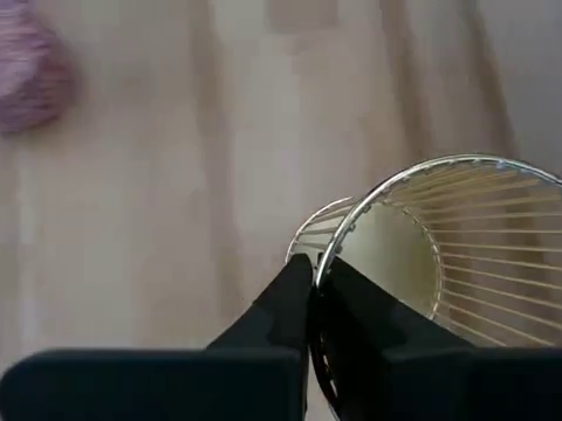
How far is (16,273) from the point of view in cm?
18.5

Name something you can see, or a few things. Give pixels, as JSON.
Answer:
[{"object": "wire basket", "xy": [481, 253]}]

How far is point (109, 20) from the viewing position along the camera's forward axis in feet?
0.696

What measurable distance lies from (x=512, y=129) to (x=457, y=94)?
38mm

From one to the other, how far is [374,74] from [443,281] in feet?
0.400

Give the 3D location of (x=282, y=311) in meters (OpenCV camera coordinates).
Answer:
(0.000, 0.019, 0.071)

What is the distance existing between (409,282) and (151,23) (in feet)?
0.651

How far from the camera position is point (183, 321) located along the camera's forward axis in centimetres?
18.8

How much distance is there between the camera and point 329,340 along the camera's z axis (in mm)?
84

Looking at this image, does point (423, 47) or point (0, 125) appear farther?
point (423, 47)

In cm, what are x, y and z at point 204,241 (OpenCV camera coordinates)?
(-3.9, 1.6, 19.6)

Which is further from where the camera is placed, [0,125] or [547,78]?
[547,78]

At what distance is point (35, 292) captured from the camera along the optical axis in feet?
0.605

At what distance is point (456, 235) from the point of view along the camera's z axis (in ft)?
0.602

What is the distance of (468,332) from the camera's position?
17.6 centimetres

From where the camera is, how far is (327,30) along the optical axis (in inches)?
8.75

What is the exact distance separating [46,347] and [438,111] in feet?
0.794
